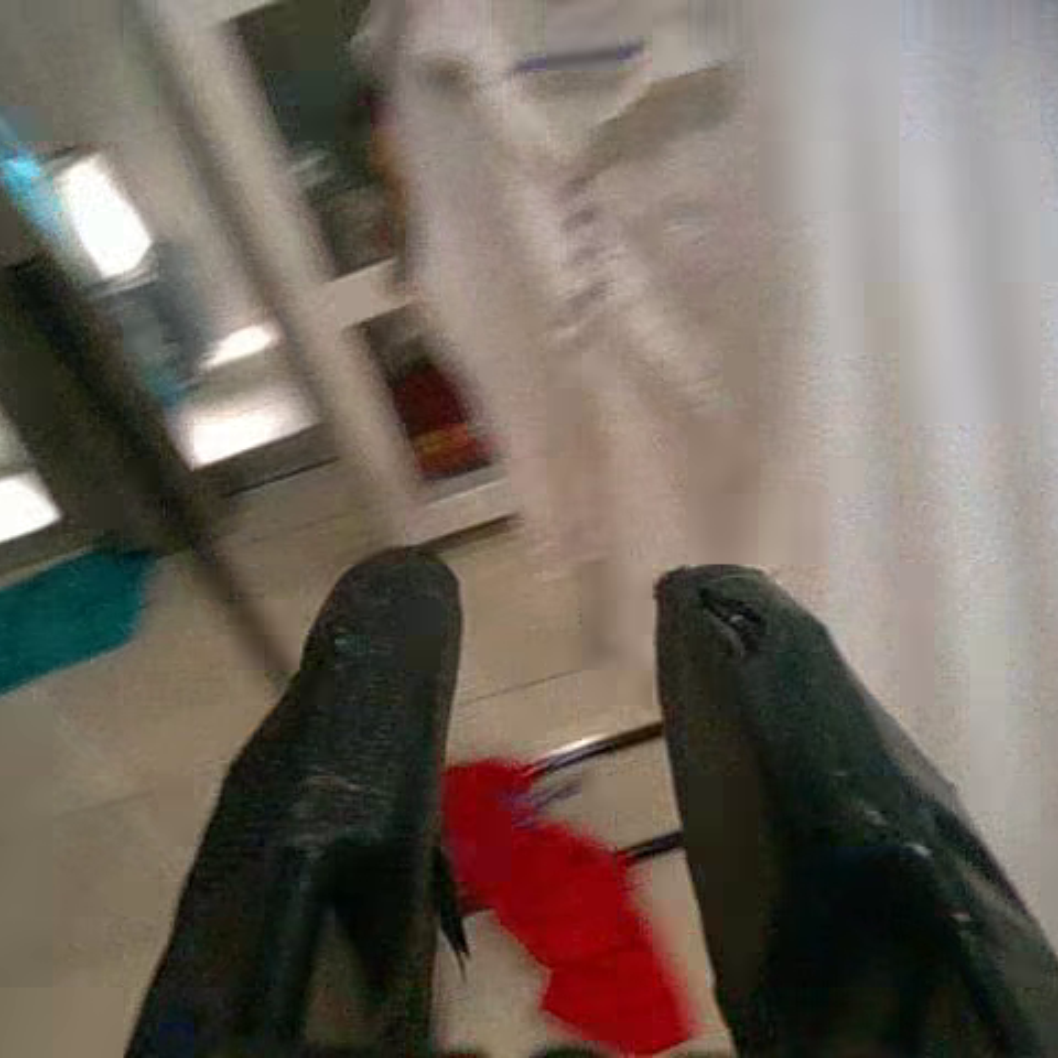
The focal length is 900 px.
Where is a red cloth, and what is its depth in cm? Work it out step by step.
Position in the image: (556, 891)
Edge pixels: (518, 940), (624, 864)
Size in pixels = √((624 − 518)² + (940 − 864)²) = 130 px
Real size ≈ 12.1 cm
Depth = focal length × real size ÷ size in pixels = 900 × 12.1 ÷ 130 = 83.8 cm
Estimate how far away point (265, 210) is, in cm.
107.4
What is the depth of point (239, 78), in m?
0.926
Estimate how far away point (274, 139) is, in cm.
95.5
